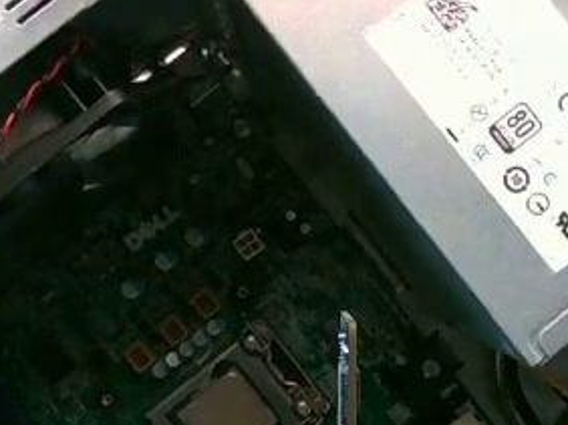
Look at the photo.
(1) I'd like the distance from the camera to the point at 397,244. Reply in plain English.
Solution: The photo places the point at 397,244 at a depth of 29.9 centimetres.
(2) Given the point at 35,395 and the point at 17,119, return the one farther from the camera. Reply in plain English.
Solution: Of the point at 35,395 and the point at 17,119, the camera is farther from the point at 35,395.
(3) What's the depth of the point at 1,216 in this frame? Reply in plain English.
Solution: Seen from the camera, the point at 1,216 lies at a depth of 23.2 centimetres.
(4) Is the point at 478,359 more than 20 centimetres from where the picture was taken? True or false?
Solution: true
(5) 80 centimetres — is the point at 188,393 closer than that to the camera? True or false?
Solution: true
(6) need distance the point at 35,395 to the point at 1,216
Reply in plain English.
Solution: Taking depth into account, the point at 35,395 and the point at 1,216 are 13.8 centimetres apart.
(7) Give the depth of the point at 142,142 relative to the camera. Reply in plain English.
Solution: In this image, the depth of the point at 142,142 is roughly 32.6 centimetres.
